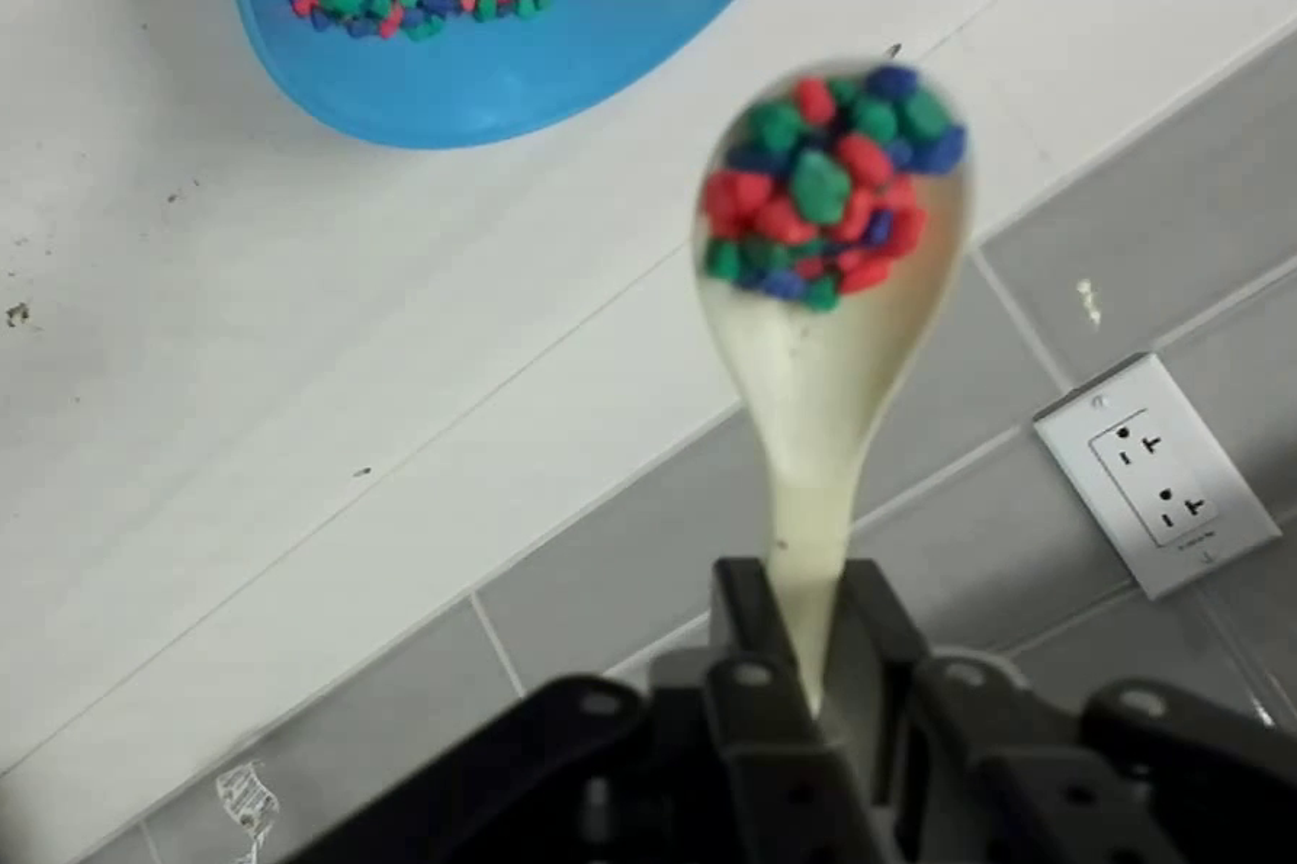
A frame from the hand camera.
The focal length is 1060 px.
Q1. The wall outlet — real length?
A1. 11.3cm

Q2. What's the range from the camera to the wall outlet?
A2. 54.8cm

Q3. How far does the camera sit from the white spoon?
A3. 15.0cm

